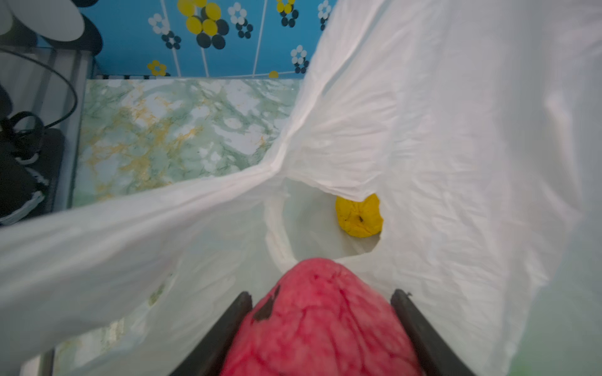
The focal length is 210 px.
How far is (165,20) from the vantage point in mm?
401

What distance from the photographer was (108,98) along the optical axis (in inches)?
12.93

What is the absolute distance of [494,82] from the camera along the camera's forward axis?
0.08 meters

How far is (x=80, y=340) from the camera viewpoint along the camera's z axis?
0.559 ft

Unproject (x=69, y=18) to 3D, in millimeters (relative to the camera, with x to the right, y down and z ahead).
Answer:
(-409, -252, 347)

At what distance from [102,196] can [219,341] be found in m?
0.28

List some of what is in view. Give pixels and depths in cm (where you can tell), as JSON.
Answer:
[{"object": "red fruit", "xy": [325, 332]}, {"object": "yellow fruit", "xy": [358, 216], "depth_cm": 28.5}]

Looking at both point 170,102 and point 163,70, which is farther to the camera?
point 163,70

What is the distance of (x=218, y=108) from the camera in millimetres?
385

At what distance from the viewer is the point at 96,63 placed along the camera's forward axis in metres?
0.40

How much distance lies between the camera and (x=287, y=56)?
0.56 meters

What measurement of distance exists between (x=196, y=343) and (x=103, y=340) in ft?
0.23

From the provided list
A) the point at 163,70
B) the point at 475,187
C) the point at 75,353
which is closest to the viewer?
the point at 475,187

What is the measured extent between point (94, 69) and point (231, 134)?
0.955 feet

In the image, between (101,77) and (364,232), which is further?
(101,77)

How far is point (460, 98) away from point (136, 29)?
55.0 centimetres

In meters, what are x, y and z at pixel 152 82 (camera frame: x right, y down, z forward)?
(-0.300, -0.170, 0.381)

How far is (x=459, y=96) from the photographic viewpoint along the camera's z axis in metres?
0.09
